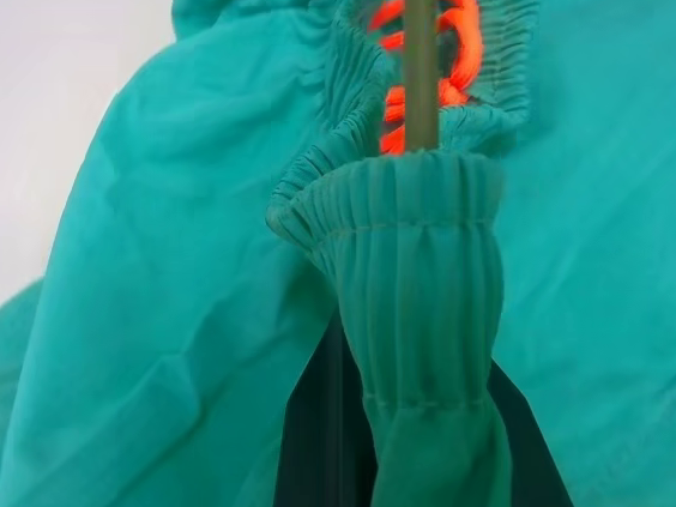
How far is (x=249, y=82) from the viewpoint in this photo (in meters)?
0.149

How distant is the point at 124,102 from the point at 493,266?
0.435ft

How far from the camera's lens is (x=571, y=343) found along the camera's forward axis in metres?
0.130

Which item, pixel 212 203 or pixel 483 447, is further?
pixel 212 203

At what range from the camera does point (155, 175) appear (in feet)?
0.468

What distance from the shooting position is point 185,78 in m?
0.150

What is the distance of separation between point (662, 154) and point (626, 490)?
9.9cm

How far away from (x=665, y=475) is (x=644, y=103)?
110 mm

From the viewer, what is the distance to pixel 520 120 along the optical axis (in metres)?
0.124

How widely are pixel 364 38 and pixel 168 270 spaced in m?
0.085

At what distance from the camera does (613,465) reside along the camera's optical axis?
0.122 meters

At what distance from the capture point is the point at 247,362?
0.392 ft

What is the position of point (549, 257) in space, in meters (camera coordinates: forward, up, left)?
(0.135, -0.001, -0.061)

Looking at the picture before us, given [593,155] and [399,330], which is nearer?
[399,330]

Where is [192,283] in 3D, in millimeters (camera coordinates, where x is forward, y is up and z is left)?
(131, -8, 40)

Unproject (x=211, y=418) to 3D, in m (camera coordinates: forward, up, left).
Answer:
(0.116, -0.041, 0.031)

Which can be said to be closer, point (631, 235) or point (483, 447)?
point (483, 447)

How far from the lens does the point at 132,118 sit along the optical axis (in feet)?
0.478

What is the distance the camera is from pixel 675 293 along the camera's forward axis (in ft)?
0.434

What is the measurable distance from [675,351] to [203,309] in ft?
0.428
